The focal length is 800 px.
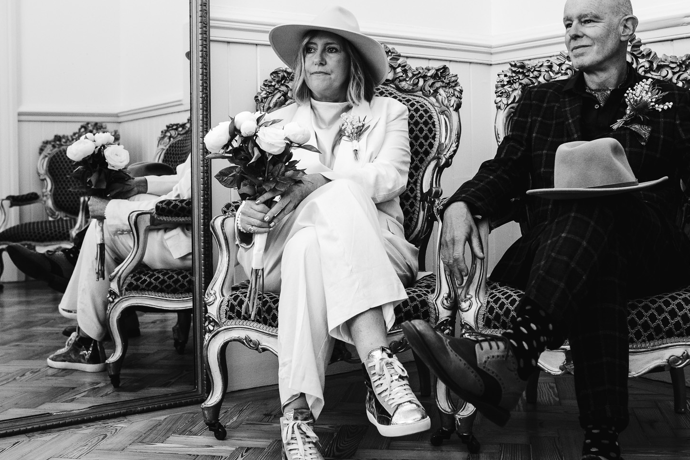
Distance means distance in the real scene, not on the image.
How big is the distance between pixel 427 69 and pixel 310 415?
1.40 meters

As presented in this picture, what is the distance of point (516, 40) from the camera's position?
355cm

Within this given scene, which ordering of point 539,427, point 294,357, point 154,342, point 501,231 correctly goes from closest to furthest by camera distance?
point 294,357 → point 539,427 → point 154,342 → point 501,231

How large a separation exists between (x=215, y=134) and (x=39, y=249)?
91cm

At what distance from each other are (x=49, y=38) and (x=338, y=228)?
1.28m

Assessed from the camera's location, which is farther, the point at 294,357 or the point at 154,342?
the point at 154,342

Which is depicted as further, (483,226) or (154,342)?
(154,342)

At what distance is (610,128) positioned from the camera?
2.39m

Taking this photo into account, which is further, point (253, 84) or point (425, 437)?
point (253, 84)

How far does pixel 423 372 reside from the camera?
287cm

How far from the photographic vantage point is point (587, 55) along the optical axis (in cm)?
240

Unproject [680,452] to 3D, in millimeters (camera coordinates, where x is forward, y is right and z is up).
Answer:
(2242, 951, -632)

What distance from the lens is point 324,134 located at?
8.88 ft

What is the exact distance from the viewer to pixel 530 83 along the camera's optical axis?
2737 millimetres

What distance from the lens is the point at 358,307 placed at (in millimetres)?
2102

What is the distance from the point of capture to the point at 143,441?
2.46m

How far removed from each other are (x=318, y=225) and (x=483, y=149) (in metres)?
1.61

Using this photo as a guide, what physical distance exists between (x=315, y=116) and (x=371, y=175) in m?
0.38

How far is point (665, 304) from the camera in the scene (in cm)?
209

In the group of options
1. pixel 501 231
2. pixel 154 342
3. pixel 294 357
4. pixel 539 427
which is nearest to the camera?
pixel 294 357

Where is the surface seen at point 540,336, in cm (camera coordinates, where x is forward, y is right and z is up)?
(186, 46, -25)

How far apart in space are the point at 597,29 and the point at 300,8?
49.3 inches

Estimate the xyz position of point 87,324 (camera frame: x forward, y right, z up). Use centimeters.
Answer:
(288, -91, -34)
